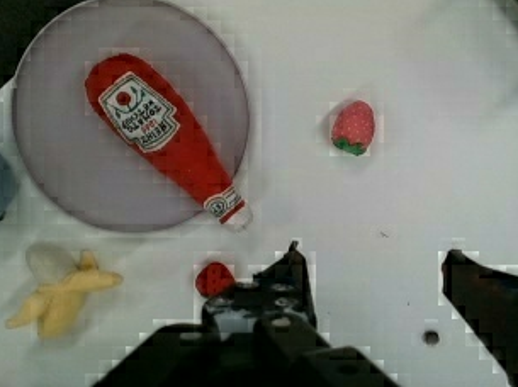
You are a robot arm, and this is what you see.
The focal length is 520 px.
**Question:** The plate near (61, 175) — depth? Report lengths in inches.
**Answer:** Roughly 21.0 in

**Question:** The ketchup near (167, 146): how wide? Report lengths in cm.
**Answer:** Roughly 6.1 cm

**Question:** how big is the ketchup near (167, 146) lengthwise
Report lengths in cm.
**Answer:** Roughly 19.1 cm

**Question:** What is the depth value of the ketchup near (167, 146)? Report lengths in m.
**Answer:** Roughly 0.490 m

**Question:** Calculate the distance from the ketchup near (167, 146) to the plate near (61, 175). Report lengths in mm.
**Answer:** Roughly 126 mm

